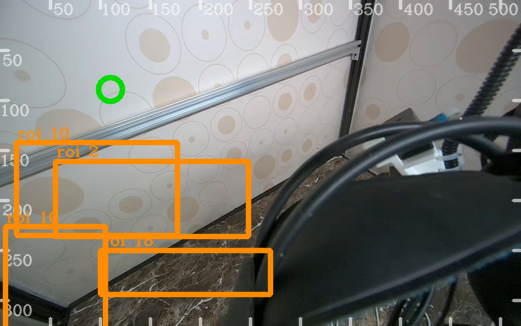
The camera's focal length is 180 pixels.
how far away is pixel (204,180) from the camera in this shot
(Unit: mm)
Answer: Pixel (204,180) is at a depth of 623 mm.
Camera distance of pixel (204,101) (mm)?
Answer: From the lens, pixel (204,101) is about 465 mm away.
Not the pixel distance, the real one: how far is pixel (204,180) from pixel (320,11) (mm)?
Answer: From pixel (204,180) to pixel (320,11) it is 608 mm.
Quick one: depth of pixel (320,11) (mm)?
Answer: From the lens, pixel (320,11) is about 538 mm away.
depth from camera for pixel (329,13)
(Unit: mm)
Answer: From the lens, pixel (329,13) is about 557 mm away.
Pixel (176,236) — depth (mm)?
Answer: Pixel (176,236) has a depth from the camera of 668 mm.
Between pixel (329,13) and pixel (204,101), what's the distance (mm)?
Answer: The Euclidean distance from pixel (329,13) to pixel (204,101) measures 462 mm.
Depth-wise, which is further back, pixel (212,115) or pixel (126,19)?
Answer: Ranking pixel (212,115) and pixel (126,19) by depth, the farther comes out as pixel (212,115).
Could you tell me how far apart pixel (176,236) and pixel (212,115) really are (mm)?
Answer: The distance from pixel (176,236) to pixel (212,115) is 438 mm.
